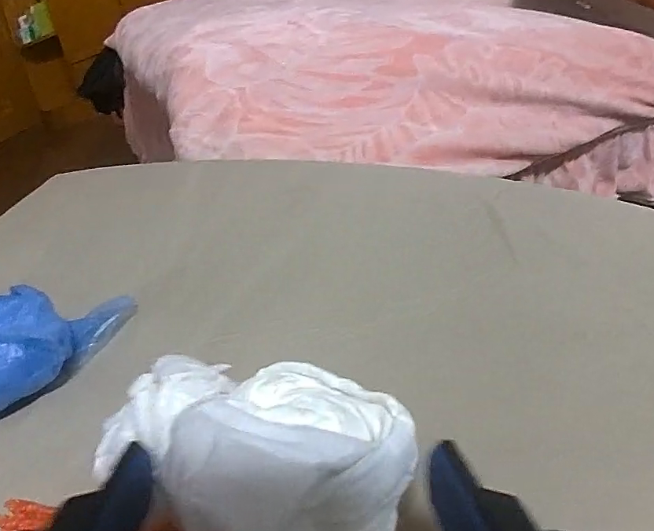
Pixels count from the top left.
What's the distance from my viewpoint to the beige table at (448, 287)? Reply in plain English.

That's 206 millimeters.

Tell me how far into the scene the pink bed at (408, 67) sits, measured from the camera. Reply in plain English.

It's about 500 millimeters away.

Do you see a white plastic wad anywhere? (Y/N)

Y

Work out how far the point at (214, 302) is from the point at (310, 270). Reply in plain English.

47 millimeters or so.

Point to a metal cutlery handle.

I can't spot any metal cutlery handle.

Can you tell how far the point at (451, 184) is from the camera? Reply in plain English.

About 276 millimeters from the camera.

